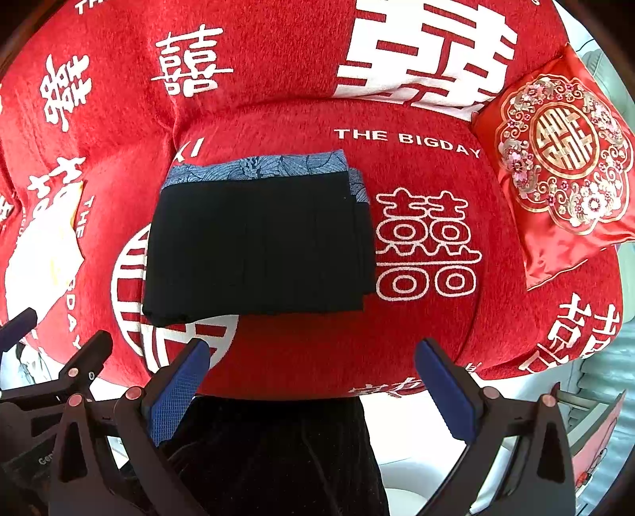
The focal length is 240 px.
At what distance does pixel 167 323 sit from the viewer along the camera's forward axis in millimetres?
293

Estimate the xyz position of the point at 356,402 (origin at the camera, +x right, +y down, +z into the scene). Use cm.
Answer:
(8.1, 23.9, 39.6)

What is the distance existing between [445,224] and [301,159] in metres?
0.235

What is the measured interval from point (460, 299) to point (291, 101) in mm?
459

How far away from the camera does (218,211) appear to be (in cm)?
26.7

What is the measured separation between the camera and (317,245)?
256mm

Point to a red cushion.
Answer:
[556,175]

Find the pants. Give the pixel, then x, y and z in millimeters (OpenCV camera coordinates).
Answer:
(258, 246), at (-57, -26, 258)

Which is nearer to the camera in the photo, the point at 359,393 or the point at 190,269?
the point at 190,269

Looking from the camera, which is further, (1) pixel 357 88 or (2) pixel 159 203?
(1) pixel 357 88

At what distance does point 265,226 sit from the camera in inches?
10.35

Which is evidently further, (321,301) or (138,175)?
(138,175)

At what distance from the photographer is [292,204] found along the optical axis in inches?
10.51

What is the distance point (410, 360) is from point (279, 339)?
190 mm

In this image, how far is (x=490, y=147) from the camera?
0.346 meters

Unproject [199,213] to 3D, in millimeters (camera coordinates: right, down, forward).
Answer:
(-133, -68, 265)

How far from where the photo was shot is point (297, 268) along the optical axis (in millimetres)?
253

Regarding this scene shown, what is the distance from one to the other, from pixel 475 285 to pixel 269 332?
12.37 inches

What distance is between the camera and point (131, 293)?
333mm
